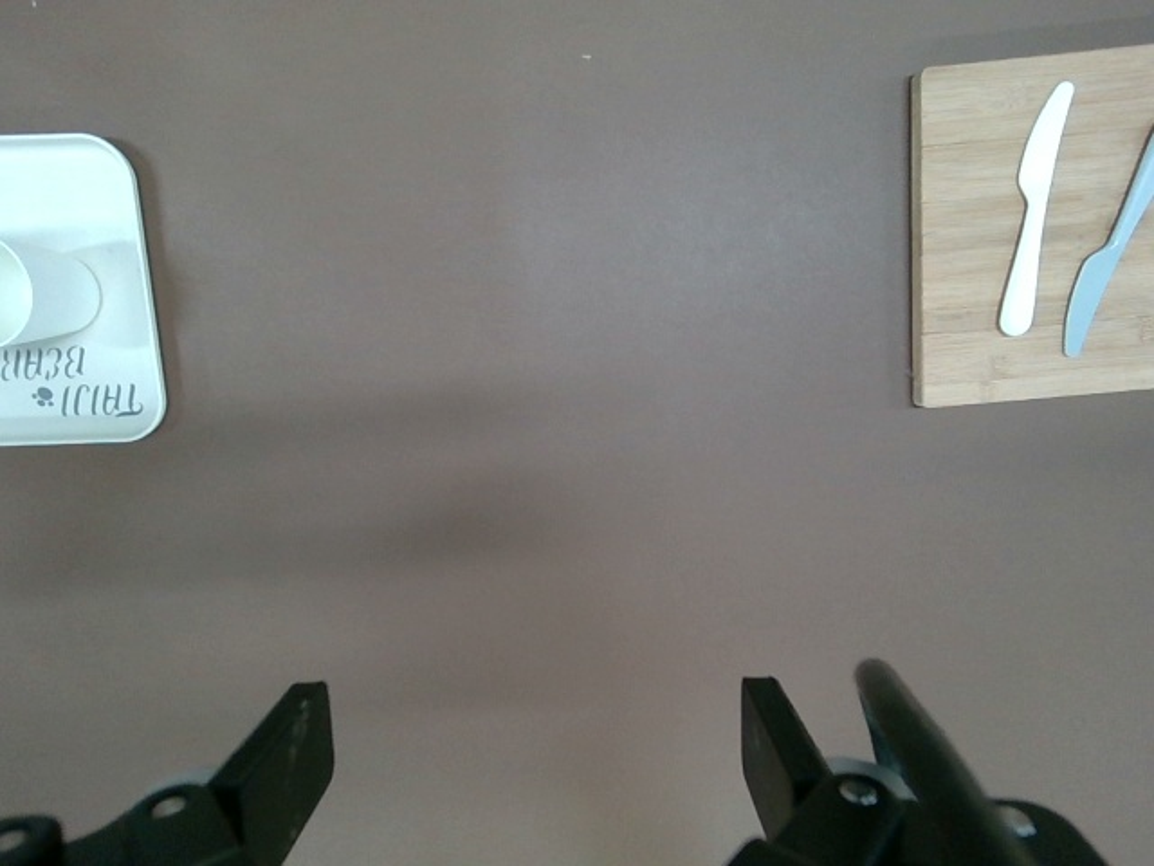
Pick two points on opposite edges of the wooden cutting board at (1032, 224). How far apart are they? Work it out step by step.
Physical size ≈ 23.6 cm
Edge pixels: (1032, 58), (1032, 397)
Apparent size = 397 - 58 = 339 px
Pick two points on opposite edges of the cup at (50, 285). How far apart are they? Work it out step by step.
Physical size ≈ 5.7 cm
Edge pixels: (50, 251), (50, 336)
Apparent size = 336 - 251 = 85 px
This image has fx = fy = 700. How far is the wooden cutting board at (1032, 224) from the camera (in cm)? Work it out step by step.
Distance = focal length * physical size / apparent size = 700 * 23.6 / 339 = 48.7 cm
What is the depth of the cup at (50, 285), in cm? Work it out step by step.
Distance = focal length * physical size / apparent size = 700 * 5.7 / 85 = 46.9 cm
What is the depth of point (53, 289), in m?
0.462
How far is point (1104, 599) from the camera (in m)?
0.563
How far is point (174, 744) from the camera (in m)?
0.583
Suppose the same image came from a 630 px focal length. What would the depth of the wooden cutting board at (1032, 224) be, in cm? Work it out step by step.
Distance = focal length * physical size / apparent size = 630 * 23.6 / 339 = 43.9 cm
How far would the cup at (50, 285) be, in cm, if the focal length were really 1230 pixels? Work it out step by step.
Distance = focal length * physical size / apparent size = 1230 * 5.7 / 85 = 82.5 cm
